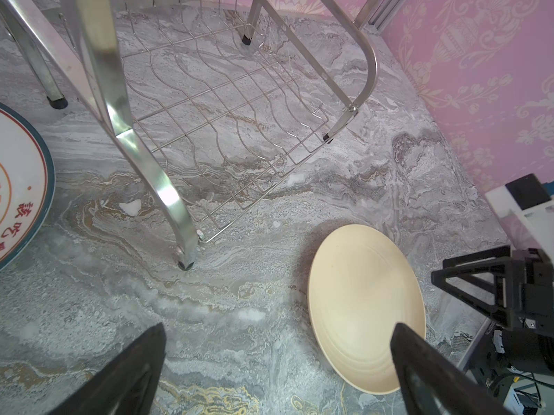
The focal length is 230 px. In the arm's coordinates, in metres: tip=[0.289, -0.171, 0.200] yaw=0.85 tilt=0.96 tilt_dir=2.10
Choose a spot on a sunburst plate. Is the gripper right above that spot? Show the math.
Sunburst plate: pixel (1, 215)
Spot straight below the gripper: (208, 324)
Gap right in the picture ≈ -0.194 m
Gap up in the picture ≈ 0.088 m
Picture right, in the arm's axes = (cos(yaw), sin(yaw)) = (cos(0.85), sin(0.85)) = (0.660, 0.751)
Picture up, in the arm's axes = (-sin(yaw), cos(yaw)) = (-0.751, 0.660)
Move = gap right * picture right + gap up * picture up = -0.194 * (0.660, 0.751) + 0.088 * (-0.751, 0.660) = (-0.194, -0.088) m
Goal = tip + move = (0.289, -0.171) + (-0.194, -0.088) = (0.095, -0.259) m
Length of the move = sqrt((-0.194)^2 + (-0.088)^2) = 0.213 m
Lined up (within 0.02 m)? 0.213 >= 0.02, so no
